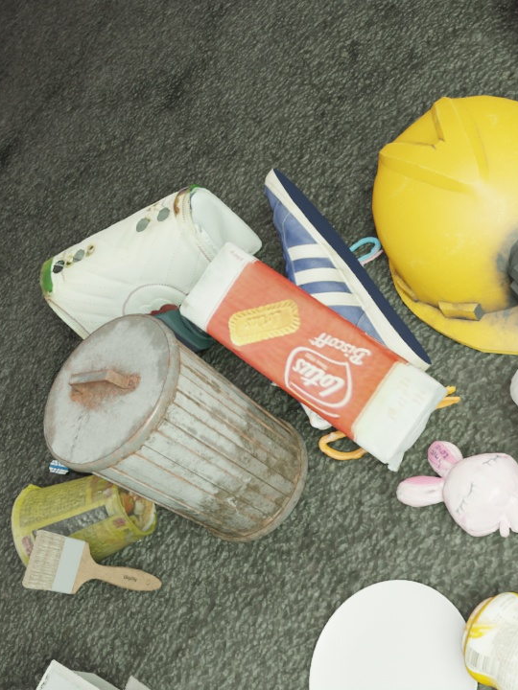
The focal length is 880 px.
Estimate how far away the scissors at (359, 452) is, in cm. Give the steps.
Edges: (322, 453), (461, 399)
Real size across the line of sight ≈ 12.3 cm
Size in pixels = √((461 − 322)² + (453 − 399)²) = 149 px
Depth = focal length × real size / size in pixels = 880 × 12.3 / 149 = 72.6 cm
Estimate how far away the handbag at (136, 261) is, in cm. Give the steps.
Edges: (55, 313), (239, 217)
Real size across the line of sight ≈ 21.6 cm
Size in pixels = √((239 − 55)² + (313 − 217)²) = 208 px
Depth = focal length × real size / size in pixels = 880 × 21.6 / 208 = 91.4 cm
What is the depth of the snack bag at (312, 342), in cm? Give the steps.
Edges: (204, 271), (423, 430)
Real size across the line of sight ≈ 21.9 cm
Size in pixels = √((423 − 204)² + (430 − 271)²) = 271 px
Depth = focal length × real size / size in pixels = 880 × 21.9 / 271 = 71.1 cm
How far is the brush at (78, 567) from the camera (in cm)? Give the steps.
Edges: (29, 556), (158, 589)
Real size across the line of sight ≈ 11.3 cm
Size in pixels = √((158 − 29)² + (589 − 556)²) = 133 px
Depth = focal length × real size / size in pixels = 880 × 11.3 / 133 = 74.8 cm
